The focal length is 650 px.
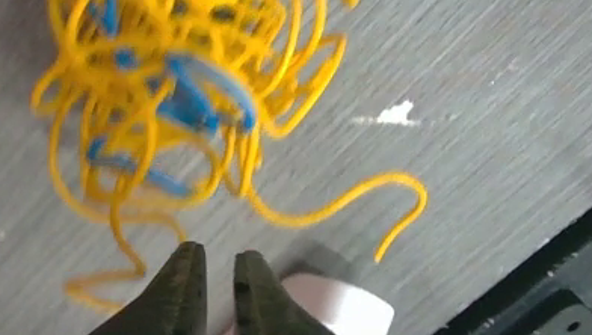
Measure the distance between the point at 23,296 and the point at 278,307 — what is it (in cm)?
11.9

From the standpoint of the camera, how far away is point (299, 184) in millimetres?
202

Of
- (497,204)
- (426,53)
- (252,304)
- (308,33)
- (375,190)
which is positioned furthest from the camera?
(497,204)

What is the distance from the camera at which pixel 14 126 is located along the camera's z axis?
0.16m

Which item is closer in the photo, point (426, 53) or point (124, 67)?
point (124, 67)

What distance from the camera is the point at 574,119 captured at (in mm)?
227

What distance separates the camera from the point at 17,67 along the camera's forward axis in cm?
15.1

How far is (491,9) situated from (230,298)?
12.1 cm

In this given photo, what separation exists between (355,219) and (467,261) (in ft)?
0.19

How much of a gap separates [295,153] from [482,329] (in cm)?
13.4

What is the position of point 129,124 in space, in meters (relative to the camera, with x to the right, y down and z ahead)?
(-0.034, -0.009, 0.129)

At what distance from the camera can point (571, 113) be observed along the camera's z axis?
0.23 m

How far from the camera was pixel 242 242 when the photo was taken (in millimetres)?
207

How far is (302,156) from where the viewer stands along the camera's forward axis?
0.20m

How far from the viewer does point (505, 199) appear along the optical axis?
238 millimetres

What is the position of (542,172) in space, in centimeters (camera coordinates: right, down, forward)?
(8.5, 0.2, 23.7)

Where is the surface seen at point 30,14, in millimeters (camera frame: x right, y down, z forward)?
(-61, -35, 146)

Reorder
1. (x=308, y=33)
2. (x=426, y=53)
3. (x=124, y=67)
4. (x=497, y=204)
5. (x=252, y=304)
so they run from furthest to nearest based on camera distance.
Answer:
(x=497, y=204) → (x=426, y=53) → (x=308, y=33) → (x=124, y=67) → (x=252, y=304)

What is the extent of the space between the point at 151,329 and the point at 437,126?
137 millimetres

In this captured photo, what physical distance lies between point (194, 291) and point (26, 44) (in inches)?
2.91

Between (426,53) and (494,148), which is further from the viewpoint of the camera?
(494,148)

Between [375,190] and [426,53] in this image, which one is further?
[375,190]

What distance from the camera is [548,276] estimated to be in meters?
0.27
